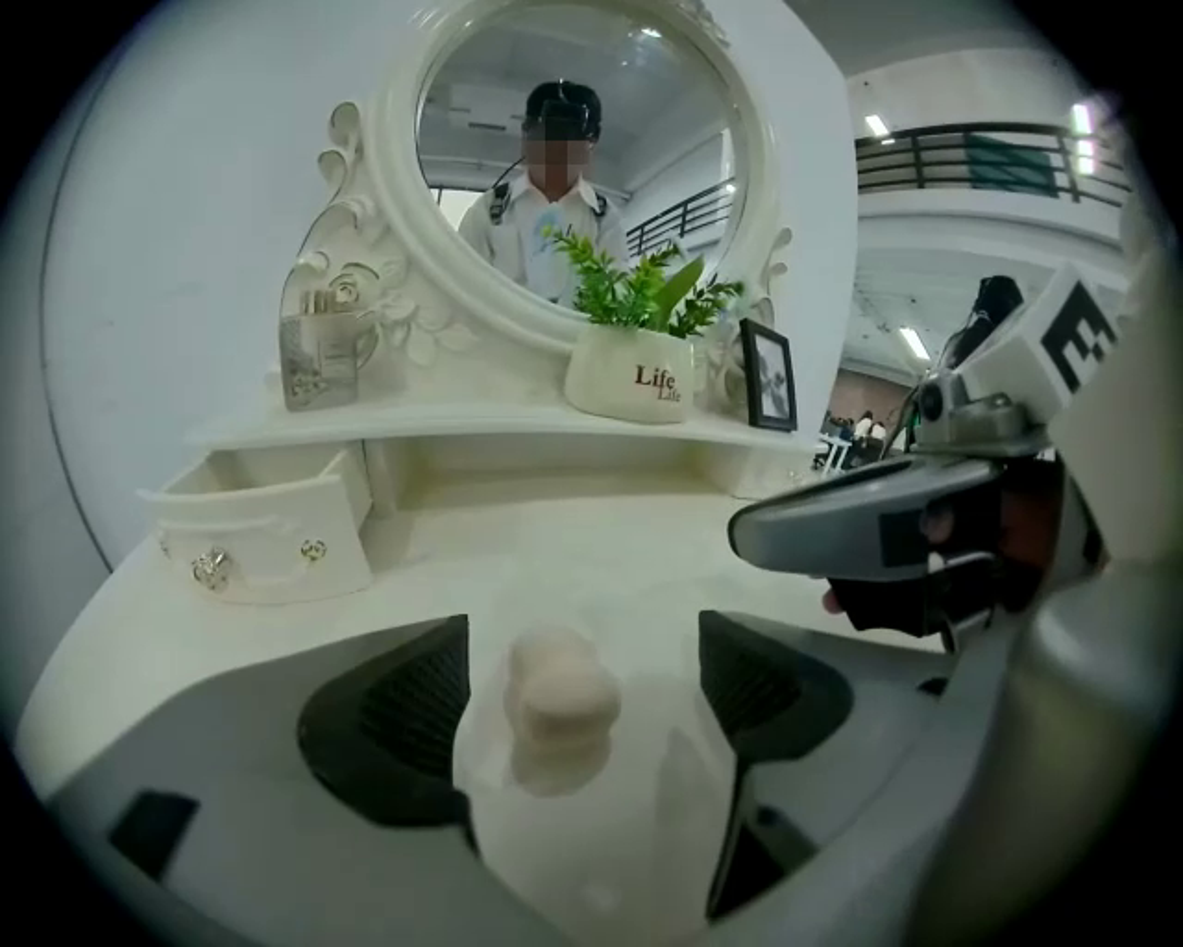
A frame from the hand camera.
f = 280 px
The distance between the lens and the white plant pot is nine inches.
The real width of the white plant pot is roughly three inches.
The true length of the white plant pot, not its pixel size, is five inches.
